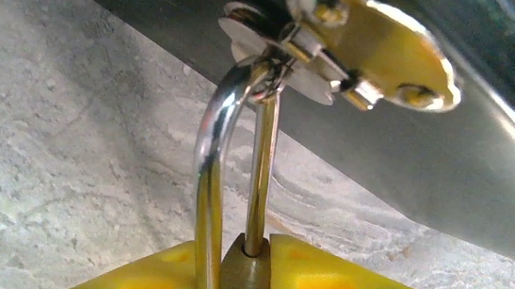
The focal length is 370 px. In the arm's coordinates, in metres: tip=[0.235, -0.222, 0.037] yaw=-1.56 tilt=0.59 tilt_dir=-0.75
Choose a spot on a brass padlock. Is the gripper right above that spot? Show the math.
Brass padlock: at (244, 284)
Spot straight below the gripper: (228, 257)
Offset right in the image ≈ -0.004 m
Offset up in the image ≈ 0.001 m
Image right, in the arm's axes = (cos(yaw), sin(yaw)) = (cos(-1.56), sin(-1.56)) = (0.011, -1.000)
Image up, in the arm's axes = (-sin(yaw), cos(yaw)) = (1.000, 0.011)
Move = offset right · image right + offset up · image up = -0.004 · (0.011, -1.000) + 0.001 · (1.000, 0.011) = (0.001, 0.004) m
New position = tip + move = (0.235, -0.222) + (0.001, 0.004) = (0.236, -0.218) m
Distance to move = √(0.001² + 0.004²) = 0.004 m
Lined up (within 0.02 m)? 0.004 < 0.02, so yes
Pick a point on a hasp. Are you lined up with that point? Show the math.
Hasp: at (364, 55)
Spot straight below the gripper: (228, 257)
Offset right in the image ≈ 0.000 m
Offset up in the image ≈ 0.045 m
Image right, in the arm's axes = (cos(yaw), sin(yaw)) = (cos(-1.56), sin(-1.56)) = (0.011, -1.000)
Image up, in the arm's axes = (-sin(yaw), cos(yaw)) = (1.000, 0.011)
Move = offset right · image right + offset up · image up = 0.000 · (0.011, -1.000) + 0.045 · (1.000, 0.011) = (0.045, 0.000) m
New position = tip + move = (0.235, -0.222) + (0.045, 0.000) = (0.280, -0.222) m
Distance to move = √(0.045² + 0.000²) = 0.045 m
Lined up (within 0.02 m)? 0.045 ≥ 0.02, so no
